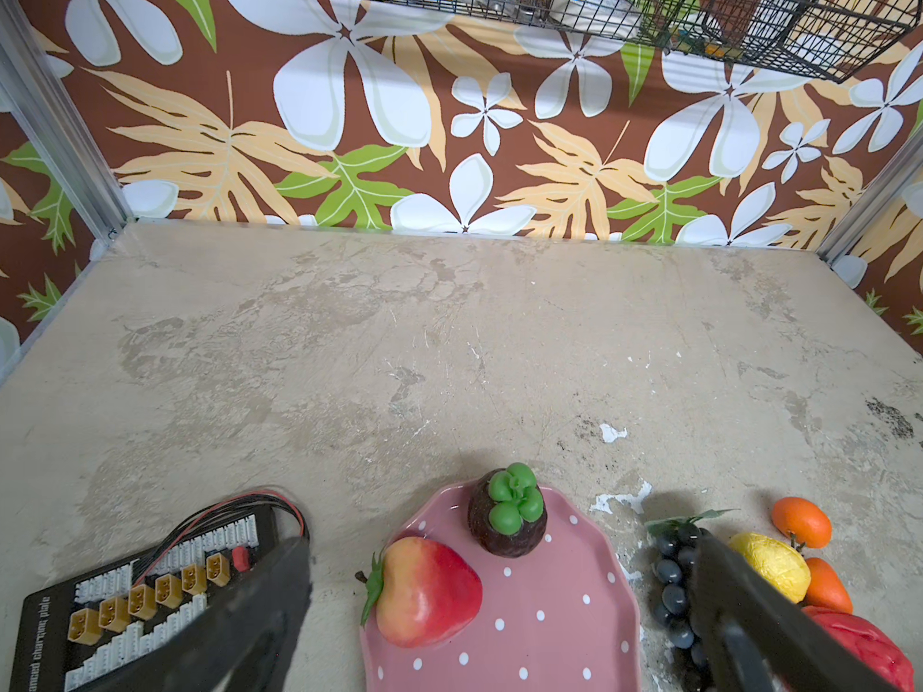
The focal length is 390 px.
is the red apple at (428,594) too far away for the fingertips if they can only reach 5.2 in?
yes
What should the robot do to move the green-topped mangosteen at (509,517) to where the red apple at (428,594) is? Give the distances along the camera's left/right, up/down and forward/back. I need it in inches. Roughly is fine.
left 2 in, then down 1 in, then back 1 in
